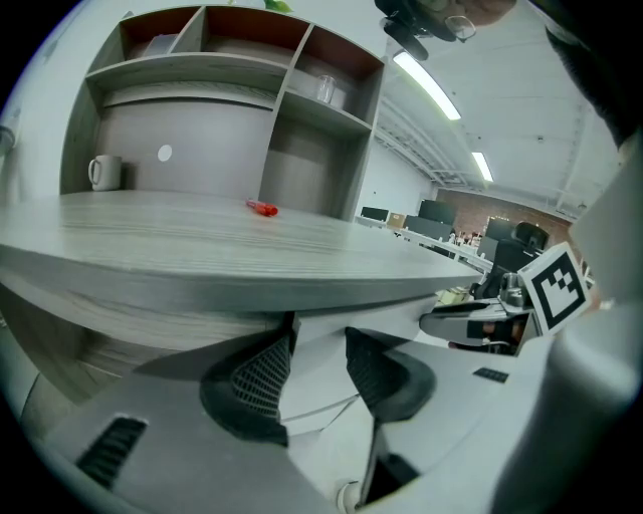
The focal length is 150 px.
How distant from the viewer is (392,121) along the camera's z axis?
2.279m

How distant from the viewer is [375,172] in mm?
3317

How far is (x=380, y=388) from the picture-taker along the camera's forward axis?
0.223 ft

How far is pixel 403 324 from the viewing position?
143mm

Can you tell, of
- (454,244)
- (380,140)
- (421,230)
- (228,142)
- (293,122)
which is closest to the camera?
(228,142)

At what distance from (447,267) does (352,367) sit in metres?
0.125

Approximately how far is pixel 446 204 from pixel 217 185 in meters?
2.625

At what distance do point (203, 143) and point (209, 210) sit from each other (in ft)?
1.301

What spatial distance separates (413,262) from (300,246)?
0.080 m

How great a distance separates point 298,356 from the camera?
10.3cm

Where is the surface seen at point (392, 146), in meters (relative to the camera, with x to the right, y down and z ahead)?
(1.682, -2.631, 2.949)

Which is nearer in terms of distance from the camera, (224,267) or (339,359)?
(224,267)

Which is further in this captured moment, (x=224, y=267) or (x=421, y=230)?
(x=421, y=230)

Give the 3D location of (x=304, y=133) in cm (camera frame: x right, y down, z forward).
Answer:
(-5.0, -37.4, 38.4)

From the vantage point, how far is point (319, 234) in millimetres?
112

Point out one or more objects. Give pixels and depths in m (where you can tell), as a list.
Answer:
- white mug [102, 172]
- flat white desk drawer [376, 315]: 0.121 m
- pen [263, 209]: 0.137 m

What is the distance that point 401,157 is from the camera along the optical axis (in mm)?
3320

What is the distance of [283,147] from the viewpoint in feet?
1.248
